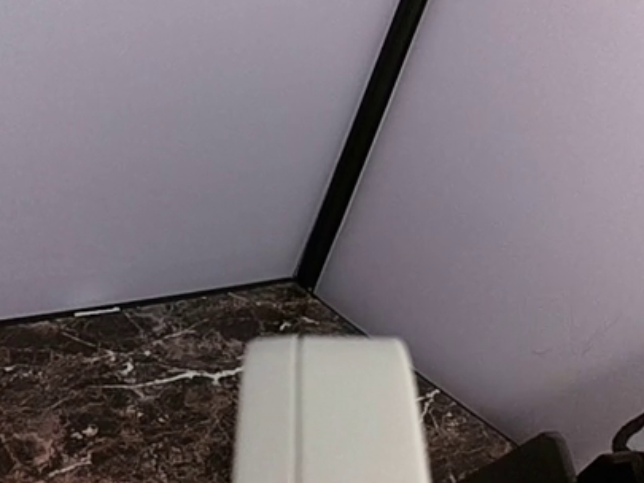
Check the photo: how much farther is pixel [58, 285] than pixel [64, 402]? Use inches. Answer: 5.1 inches
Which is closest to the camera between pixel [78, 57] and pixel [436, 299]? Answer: pixel [78, 57]
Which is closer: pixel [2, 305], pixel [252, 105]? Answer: pixel [2, 305]
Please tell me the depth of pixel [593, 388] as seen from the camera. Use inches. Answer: 25.9 inches
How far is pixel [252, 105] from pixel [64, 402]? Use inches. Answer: 16.8 inches
